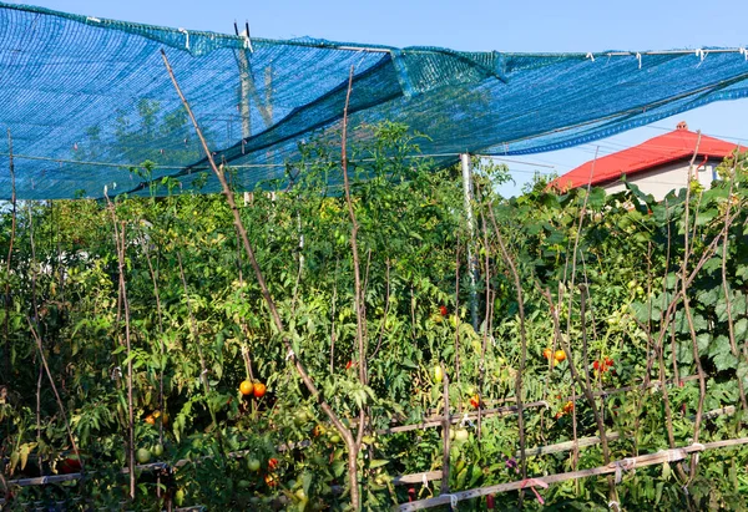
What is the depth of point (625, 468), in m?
2.76
